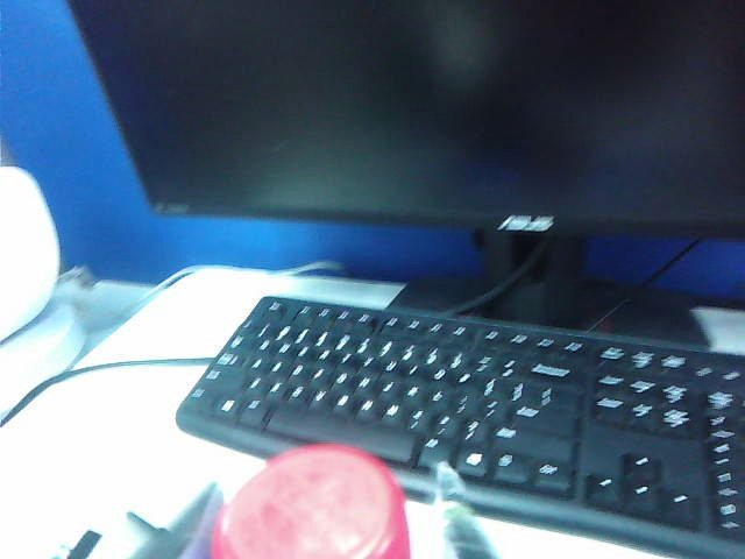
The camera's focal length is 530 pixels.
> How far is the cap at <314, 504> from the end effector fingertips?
0.014 m
